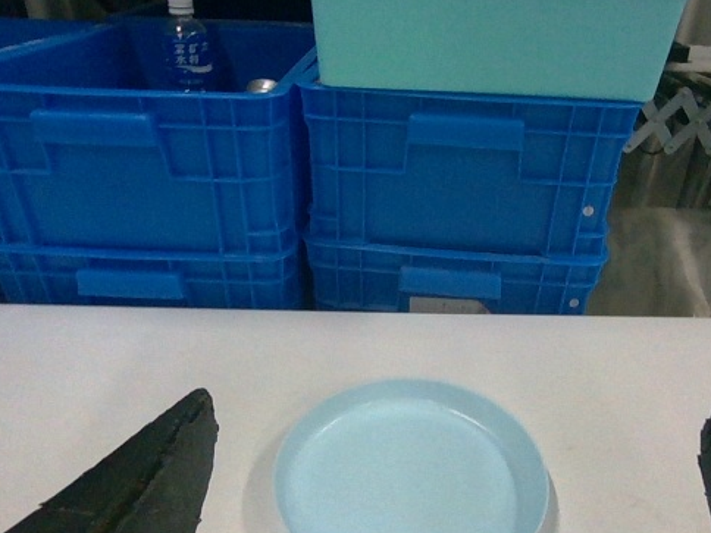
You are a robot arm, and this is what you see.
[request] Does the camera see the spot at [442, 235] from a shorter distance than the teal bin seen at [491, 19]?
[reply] no
